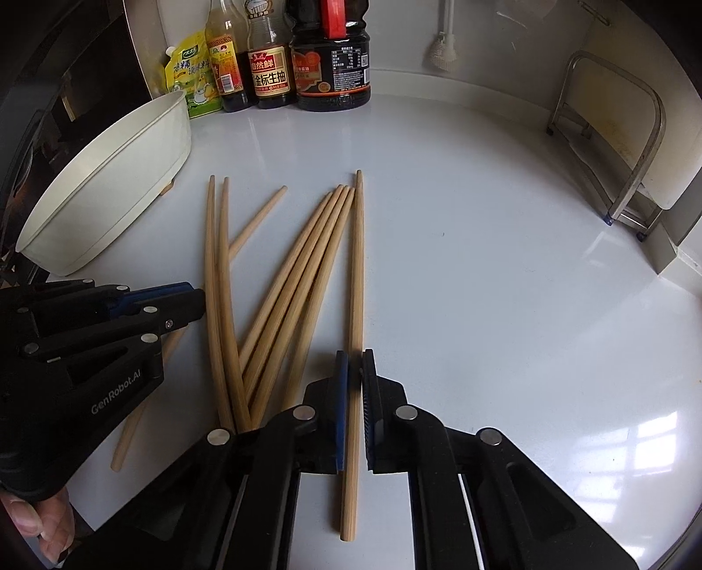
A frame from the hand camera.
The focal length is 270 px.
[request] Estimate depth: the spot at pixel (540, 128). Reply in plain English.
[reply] The spot at pixel (540, 128) lies at roughly 11.2 inches from the camera.
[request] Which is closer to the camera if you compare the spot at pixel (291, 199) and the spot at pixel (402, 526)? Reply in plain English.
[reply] Of the spot at pixel (291, 199) and the spot at pixel (402, 526), the camera is closer to the spot at pixel (402, 526).
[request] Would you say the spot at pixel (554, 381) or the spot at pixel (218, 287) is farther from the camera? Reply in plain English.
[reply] Given the spot at pixel (554, 381) and the spot at pixel (218, 287), the farther one from the lens is the spot at pixel (218, 287).
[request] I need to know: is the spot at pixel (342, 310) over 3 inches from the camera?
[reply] yes
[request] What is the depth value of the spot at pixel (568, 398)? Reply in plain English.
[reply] Seen from the camera, the spot at pixel (568, 398) lies at a depth of 4.4 inches.
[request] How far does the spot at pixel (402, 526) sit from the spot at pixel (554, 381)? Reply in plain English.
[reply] The 3D distance between the spot at pixel (554, 381) and the spot at pixel (402, 526) comes to 4.4 inches.
